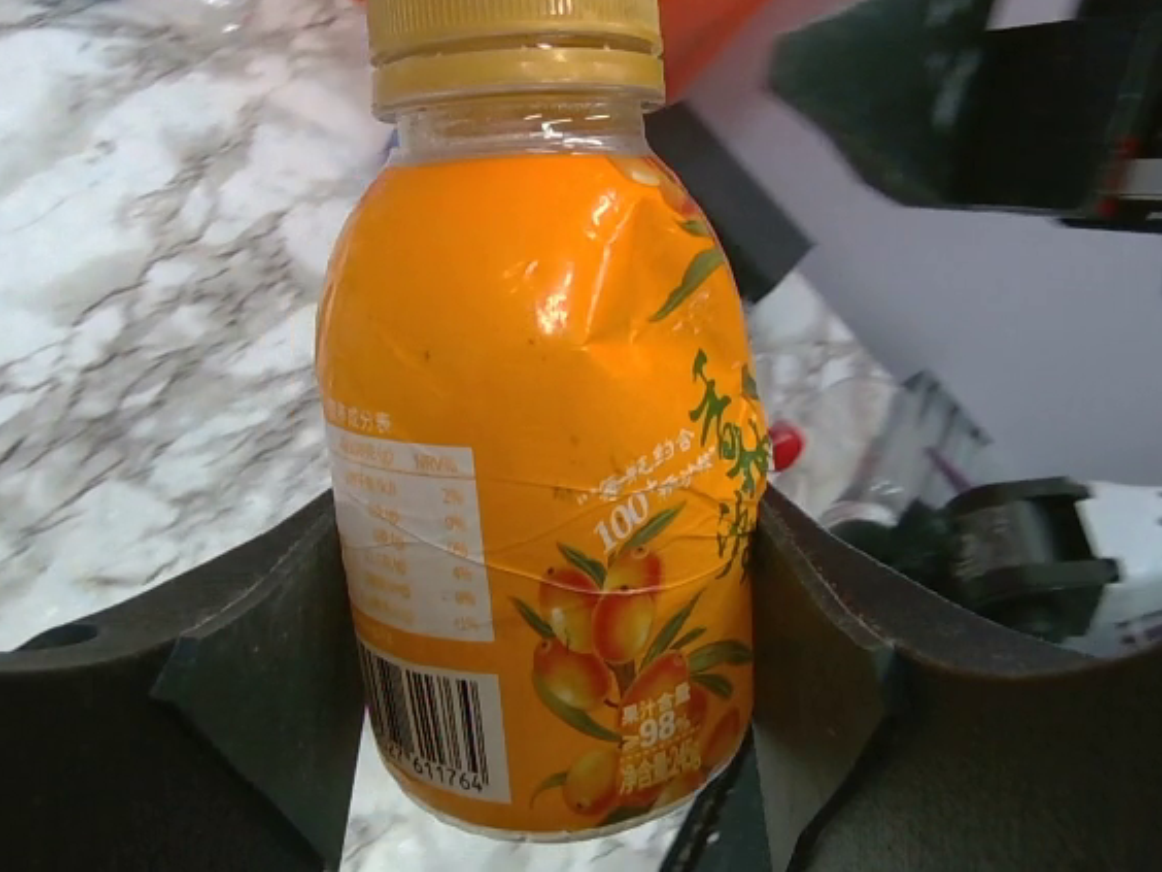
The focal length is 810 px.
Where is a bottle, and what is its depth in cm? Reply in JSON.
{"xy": [542, 403], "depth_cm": 9.2}
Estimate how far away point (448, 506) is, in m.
0.095
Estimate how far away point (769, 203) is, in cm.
64.2
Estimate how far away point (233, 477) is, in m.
0.333
